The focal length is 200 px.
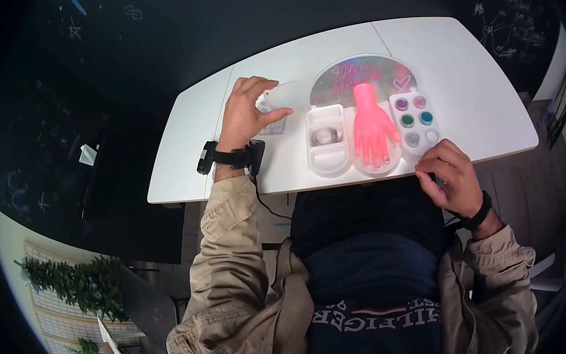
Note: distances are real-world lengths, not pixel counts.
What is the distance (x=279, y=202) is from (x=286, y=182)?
33.41 inches

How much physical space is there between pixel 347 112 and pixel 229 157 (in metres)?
0.276

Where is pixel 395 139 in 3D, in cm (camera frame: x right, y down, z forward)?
(20.8, -6.8, 32.4)

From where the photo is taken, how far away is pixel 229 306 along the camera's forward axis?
0.220 meters

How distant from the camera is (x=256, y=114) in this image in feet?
1.168

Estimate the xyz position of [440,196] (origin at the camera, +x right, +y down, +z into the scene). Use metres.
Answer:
(0.242, 0.033, 0.237)

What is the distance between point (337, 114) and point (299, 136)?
11.6cm

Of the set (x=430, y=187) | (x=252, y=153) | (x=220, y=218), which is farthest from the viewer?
(x=252, y=153)

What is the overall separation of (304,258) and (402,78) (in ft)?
1.444

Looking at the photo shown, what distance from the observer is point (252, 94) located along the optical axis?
33.0cm

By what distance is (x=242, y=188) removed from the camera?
1.212 feet

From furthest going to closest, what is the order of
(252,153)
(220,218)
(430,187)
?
(252,153), (220,218), (430,187)

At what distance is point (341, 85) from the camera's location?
1.196ft

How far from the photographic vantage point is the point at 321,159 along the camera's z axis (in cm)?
42.4

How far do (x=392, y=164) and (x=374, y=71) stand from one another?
0.622ft

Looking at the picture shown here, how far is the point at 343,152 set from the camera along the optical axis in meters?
0.403

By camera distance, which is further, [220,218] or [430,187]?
[220,218]

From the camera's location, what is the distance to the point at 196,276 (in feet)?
1.082

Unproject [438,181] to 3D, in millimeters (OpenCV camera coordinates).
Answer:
(246, 11, 247)

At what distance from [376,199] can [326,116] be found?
0.751ft

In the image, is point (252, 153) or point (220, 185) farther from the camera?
point (252, 153)

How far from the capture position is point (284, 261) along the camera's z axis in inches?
16.89
